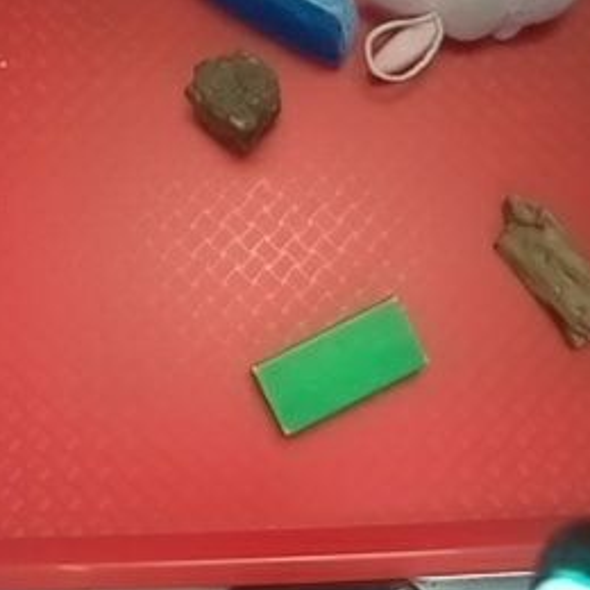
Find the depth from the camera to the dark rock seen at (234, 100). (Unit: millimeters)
278 mm
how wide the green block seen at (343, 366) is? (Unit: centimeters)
3 cm
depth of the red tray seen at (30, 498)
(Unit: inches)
11 in
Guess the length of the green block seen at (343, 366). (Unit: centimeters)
6 cm
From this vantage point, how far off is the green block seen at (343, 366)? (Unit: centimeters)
29 cm
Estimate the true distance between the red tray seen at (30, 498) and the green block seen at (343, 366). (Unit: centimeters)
13 cm
